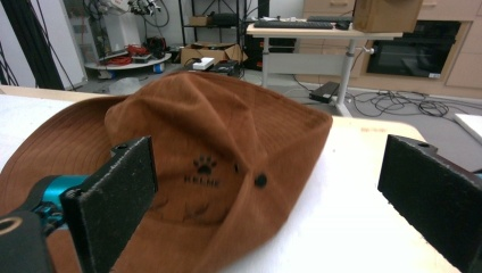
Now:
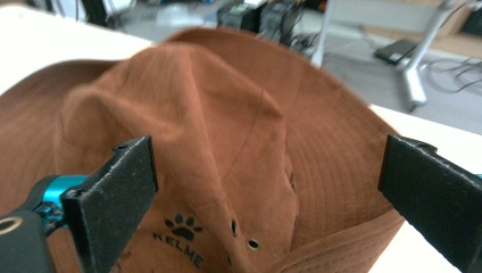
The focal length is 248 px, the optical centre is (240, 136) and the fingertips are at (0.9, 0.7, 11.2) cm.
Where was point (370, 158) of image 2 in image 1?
[307, 130]
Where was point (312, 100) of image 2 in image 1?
[264, 108]
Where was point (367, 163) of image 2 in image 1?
[307, 133]
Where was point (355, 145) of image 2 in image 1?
[297, 126]
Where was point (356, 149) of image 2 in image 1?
[299, 128]
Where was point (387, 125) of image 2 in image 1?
[315, 108]
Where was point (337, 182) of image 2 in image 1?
[290, 148]
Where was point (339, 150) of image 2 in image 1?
[288, 131]
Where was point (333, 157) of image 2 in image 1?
[286, 135]
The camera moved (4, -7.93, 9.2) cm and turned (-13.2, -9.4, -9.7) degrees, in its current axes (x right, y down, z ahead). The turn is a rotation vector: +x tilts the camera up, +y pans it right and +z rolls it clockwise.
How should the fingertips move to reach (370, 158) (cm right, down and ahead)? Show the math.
In image 1: (307, 130)
Lens distortion: small
Corrected for the turn = (307, 130) rotated by (13.2, 9.4, 9.7) degrees = (361, 86)
Disparity in y = 86 - 158 = -72 px
Pixels from centre = 86 - 136 = -50 px
Depth = (focal length · move down - pixels from centre · move ahead) / disparity = (248 · (-7.93) - (-50) · 9.2) / (-72) = (-1966.64 - (-460)) / (-72) = -1506.64 / (-72) = 20.9 cm
Right of the camera = (x - centre x) · depth / focal length = (370 - 240) · 20.9 / 248 = 11.0 cm
Down from the camera = (y - centre y) · depth / focal length = (158 - 136) · 20.9 / 248 = 1.9 cm
From the fingertips = (right, down, depth) - fingertips = (11.0, 1.9, 20.9) - (0.9, 0.7, 11.2) = (10.1, 1.2, 9.7) cm
If I closed now, would that point be between the fingertips? no
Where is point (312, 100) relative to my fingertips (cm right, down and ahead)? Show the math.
In image 1: (264, 108)
Lens distortion: small
Corrected for the turn = (264, 108) rotated by (13.2, 9.4, 9.7) degrees = (319, 54)
Disparity in y = 54 - 100 = -46 px
Pixels from centre = 54 - 136 = -82 px
Depth = (focal length · move down - pixels from centre · move ahead) / disparity = (248 · (-7.93) - (-82) · 9.2) / (-46) = (-1966.64 - (-754.4)) / (-46) = -1212.24 / (-46) = 26.4 cm
Right of the camera = (x - centre x) · depth / focal length = (312 - 240) · 26.4 / 248 = 7.7 cm
Down from the camera = (y - centre y) · depth / focal length = (100 - 136) · 26.4 / 248 = -3.8 cm
From the fingertips = (right, down, depth) - fingertips = (7.7, -3.8, 26.4) - (0.9, 0.7, 11.2) = (6.8, -4.5, 15.2) cm
If I closed now, would that point be between the fingertips? no
